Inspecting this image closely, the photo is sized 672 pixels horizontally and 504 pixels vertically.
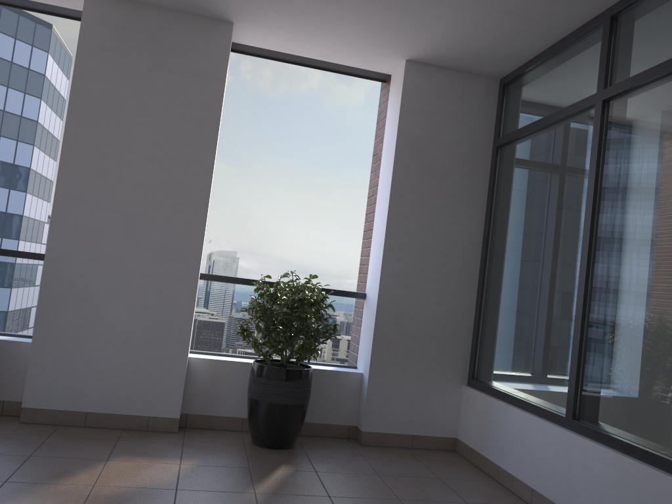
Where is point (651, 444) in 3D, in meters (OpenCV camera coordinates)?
(1.43, 0.88, 2.64)

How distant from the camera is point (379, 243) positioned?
445 centimetres

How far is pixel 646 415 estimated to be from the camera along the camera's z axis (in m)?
2.69

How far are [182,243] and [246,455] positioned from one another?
1.47 meters

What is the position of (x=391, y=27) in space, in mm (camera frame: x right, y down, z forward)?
(374, -1513, 3929)

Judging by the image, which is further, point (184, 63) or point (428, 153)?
point (428, 153)

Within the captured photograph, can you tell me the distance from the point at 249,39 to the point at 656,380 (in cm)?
352

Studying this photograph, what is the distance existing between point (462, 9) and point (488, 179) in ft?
4.60

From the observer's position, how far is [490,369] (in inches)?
164

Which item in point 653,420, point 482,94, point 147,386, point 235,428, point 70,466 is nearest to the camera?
point 653,420

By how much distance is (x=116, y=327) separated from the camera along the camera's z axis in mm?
3915

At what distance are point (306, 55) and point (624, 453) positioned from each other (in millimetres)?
3481

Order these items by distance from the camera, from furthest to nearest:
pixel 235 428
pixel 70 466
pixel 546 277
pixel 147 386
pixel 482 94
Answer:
1. pixel 482 94
2. pixel 235 428
3. pixel 147 386
4. pixel 546 277
5. pixel 70 466

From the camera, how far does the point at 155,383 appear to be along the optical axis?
3956 millimetres

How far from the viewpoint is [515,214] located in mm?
4124

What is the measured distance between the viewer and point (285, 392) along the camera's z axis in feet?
12.6

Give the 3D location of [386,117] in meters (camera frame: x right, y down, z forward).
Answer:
(0.41, -1.09, 4.73)

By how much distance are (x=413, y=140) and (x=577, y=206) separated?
1418mm

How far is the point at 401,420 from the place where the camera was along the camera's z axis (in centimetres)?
432

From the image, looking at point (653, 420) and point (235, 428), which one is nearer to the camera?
point (653, 420)

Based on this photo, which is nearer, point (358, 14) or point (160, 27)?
point (358, 14)

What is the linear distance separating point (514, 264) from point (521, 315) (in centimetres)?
38

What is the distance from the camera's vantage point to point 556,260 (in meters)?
3.56
